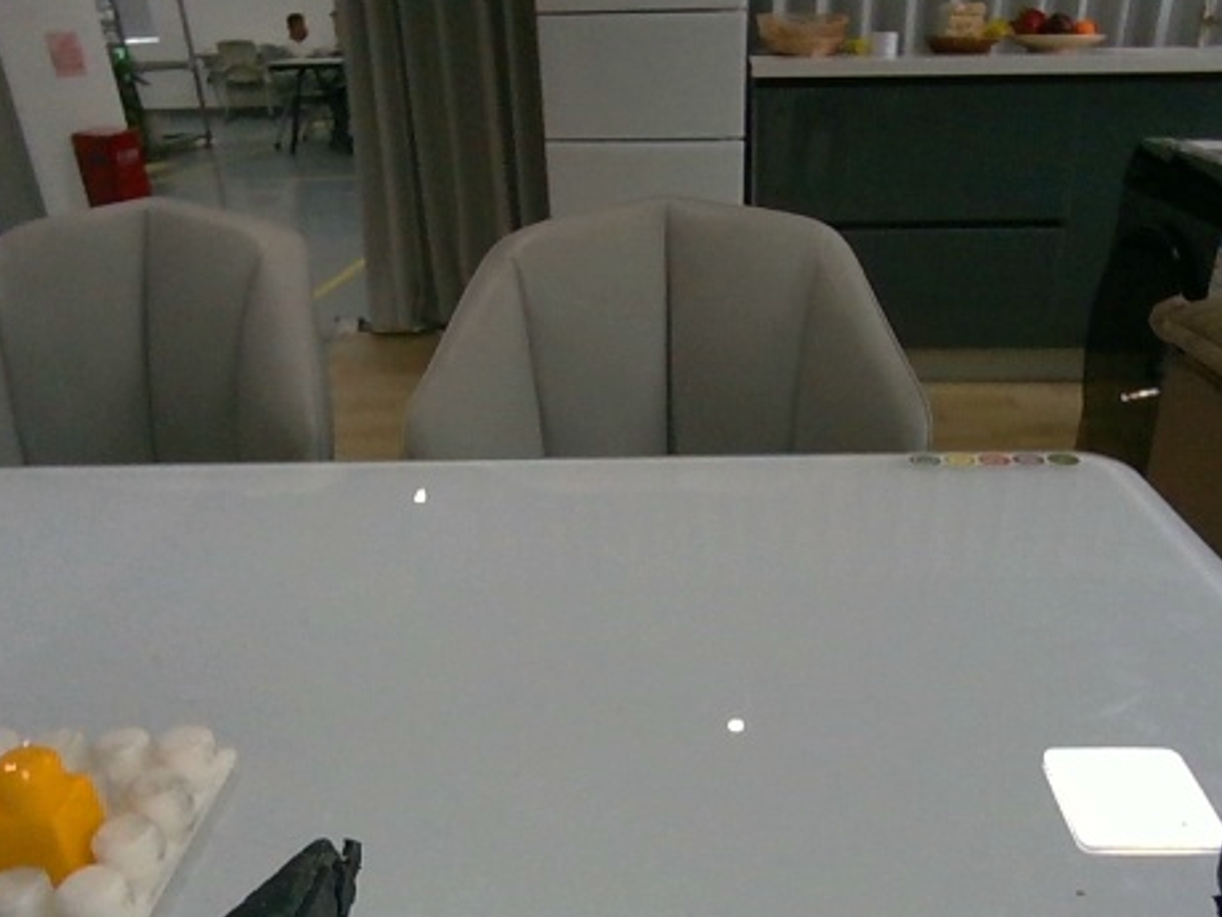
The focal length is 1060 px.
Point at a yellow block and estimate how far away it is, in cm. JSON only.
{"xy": [22, 812], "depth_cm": 42.8}
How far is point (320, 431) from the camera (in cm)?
95.5
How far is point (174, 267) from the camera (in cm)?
98.4
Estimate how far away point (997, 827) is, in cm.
49.1
